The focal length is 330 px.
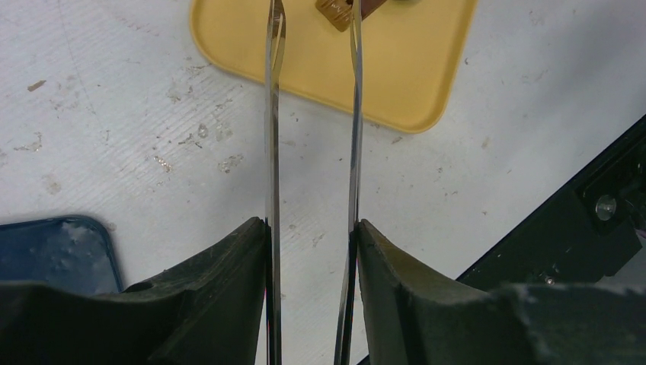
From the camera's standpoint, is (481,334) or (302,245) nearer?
(481,334)

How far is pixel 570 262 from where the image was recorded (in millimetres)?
368

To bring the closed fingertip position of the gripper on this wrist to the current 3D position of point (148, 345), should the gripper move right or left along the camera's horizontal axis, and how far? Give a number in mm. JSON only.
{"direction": "left", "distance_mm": 24}

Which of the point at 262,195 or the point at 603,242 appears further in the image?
the point at 603,242

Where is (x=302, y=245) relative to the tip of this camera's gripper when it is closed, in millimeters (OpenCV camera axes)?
(-12, 35, 140)

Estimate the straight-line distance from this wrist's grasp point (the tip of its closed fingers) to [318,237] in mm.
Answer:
146

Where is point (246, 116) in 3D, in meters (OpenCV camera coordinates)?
(-0.060, -0.056, 0.264)

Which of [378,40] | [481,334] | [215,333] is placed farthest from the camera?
[378,40]

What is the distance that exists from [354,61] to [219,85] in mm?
112

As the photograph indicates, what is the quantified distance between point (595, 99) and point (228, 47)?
384 millimetres

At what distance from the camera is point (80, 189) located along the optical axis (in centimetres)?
24.0

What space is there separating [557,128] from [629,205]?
137 millimetres

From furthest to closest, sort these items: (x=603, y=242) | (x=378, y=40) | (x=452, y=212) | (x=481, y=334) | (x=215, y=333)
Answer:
(x=603, y=242) > (x=452, y=212) > (x=378, y=40) > (x=215, y=333) > (x=481, y=334)

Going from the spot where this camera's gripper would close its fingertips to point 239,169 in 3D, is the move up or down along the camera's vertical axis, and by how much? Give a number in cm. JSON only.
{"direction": "up", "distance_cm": 3.1}

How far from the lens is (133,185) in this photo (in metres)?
0.25

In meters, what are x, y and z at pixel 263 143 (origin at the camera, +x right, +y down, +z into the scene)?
(-0.047, -0.035, 0.270)

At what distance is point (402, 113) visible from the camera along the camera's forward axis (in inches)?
11.68

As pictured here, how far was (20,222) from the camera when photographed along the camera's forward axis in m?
0.23

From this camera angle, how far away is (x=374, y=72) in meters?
0.28

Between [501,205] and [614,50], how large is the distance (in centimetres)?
21.2

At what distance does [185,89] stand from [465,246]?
0.975 ft

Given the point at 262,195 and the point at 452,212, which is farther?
the point at 452,212

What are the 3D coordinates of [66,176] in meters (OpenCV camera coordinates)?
(-0.185, -0.007, 0.237)

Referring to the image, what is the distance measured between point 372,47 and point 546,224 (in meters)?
0.27

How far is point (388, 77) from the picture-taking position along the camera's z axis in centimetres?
28.9

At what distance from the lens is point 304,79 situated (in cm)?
27.0

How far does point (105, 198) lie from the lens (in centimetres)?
24.5
